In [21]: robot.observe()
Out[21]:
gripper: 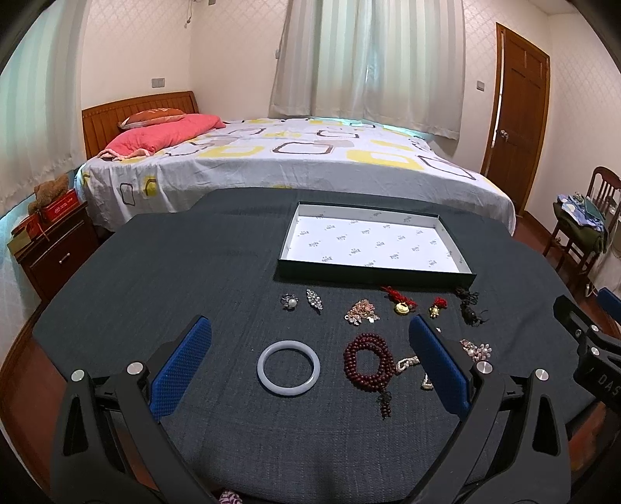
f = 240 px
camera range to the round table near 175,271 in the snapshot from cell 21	36 cm
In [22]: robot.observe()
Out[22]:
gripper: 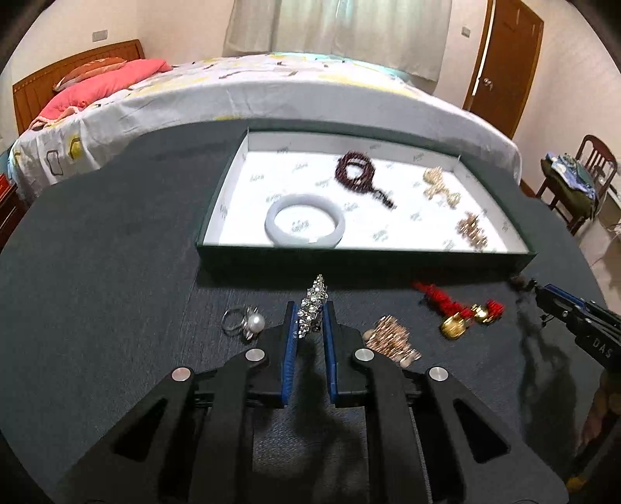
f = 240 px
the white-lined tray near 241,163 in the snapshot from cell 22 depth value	26 cm
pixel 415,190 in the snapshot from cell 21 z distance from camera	67 cm
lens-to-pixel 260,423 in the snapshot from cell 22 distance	11 cm
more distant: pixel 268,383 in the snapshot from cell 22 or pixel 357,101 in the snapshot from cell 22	pixel 357,101 in the snapshot from cell 22
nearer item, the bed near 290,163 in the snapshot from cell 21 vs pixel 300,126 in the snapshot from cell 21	the bed near 290,163 in the snapshot from cell 21
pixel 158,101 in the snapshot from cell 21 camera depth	137 cm
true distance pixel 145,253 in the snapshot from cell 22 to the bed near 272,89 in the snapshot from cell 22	43 cm
